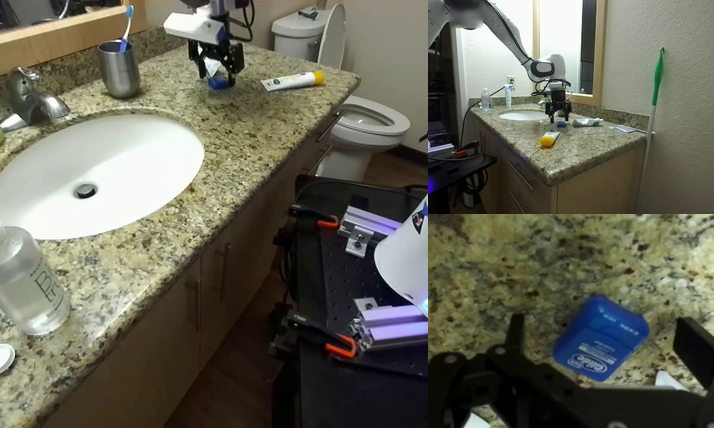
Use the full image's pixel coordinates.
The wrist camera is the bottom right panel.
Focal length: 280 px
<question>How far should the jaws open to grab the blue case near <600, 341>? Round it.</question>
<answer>roughly 4 centimetres</answer>
